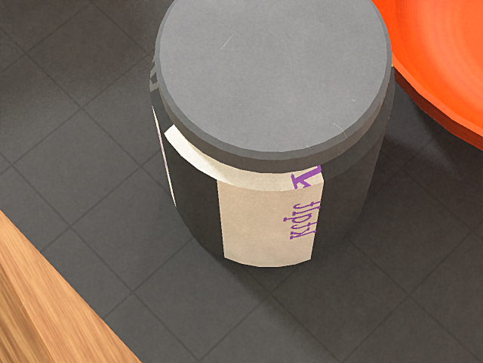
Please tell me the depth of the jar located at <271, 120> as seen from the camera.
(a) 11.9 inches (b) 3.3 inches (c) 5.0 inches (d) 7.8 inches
(a) 11.9 inches
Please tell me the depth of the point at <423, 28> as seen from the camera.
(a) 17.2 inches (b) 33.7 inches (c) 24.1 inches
(a) 17.2 inches
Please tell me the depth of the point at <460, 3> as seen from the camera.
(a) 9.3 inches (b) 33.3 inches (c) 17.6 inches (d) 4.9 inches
(c) 17.6 inches
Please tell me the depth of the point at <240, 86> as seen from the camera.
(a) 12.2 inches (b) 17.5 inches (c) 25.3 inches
(a) 12.2 inches
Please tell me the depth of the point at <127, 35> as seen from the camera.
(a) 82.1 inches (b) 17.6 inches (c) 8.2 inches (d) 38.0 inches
(b) 17.6 inches
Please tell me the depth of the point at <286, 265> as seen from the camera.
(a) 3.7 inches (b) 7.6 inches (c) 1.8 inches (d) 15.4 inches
(d) 15.4 inches
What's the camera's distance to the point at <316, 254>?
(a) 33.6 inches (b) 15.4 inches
(b) 15.4 inches
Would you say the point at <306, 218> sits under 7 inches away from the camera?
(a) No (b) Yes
(a) No
